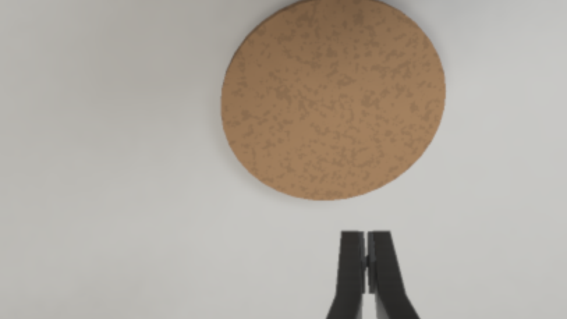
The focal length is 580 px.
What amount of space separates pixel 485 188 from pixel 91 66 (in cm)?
18.2

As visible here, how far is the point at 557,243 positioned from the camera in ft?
0.972

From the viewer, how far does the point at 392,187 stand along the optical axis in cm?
26.8

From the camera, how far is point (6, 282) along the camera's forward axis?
0.924ft

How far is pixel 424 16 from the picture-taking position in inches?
8.83

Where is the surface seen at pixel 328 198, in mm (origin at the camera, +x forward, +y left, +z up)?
(264, -21, -18)

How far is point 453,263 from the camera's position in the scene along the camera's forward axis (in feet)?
0.980

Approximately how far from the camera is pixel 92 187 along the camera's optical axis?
0.256 m

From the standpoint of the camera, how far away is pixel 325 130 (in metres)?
0.244

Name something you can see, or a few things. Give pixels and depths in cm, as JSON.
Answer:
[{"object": "coaster", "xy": [332, 96], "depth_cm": 23.6}]

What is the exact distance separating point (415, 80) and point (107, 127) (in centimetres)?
12.6

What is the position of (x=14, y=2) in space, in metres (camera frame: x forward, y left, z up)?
(0.212, 0.094, 0.055)

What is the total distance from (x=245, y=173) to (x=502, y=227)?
134mm

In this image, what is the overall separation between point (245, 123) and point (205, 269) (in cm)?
8.7

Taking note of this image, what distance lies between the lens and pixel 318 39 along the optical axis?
22.2cm
